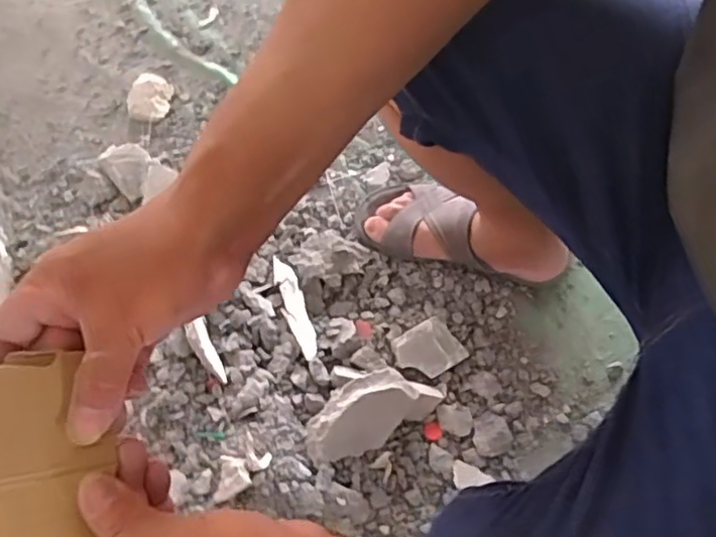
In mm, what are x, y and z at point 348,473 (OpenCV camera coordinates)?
(-10, 213, 671)

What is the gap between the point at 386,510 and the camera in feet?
2.22

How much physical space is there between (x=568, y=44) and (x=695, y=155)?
12.1 cm

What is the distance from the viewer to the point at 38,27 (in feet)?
3.28

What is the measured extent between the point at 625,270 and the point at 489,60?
0.18 meters

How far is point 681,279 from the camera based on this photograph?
449 millimetres

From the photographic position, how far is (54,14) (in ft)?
3.30

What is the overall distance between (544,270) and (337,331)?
0.818ft

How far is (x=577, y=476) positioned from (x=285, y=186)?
23.7 centimetres

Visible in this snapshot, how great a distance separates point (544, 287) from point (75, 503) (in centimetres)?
62.0

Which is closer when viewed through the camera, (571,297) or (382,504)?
(382,504)

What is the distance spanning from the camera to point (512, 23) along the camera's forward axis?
0.39m

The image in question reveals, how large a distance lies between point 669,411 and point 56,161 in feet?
2.64

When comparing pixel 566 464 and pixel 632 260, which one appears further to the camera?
pixel 632 260

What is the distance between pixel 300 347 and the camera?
2.341 feet

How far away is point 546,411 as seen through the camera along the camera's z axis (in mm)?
729

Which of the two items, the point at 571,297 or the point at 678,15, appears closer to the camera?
the point at 678,15

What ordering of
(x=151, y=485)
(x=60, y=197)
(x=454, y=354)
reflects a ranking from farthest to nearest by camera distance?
(x=60, y=197)
(x=454, y=354)
(x=151, y=485)

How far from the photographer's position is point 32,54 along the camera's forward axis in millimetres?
963

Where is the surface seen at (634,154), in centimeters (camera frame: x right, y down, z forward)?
(18.8, -7.8, 44.0)

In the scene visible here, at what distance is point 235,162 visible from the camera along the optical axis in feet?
1.01

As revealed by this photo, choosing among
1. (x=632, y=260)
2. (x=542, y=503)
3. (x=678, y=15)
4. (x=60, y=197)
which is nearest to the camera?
(x=542, y=503)

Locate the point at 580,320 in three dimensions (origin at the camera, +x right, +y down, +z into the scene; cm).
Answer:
(26.6, 6.3, 77.5)
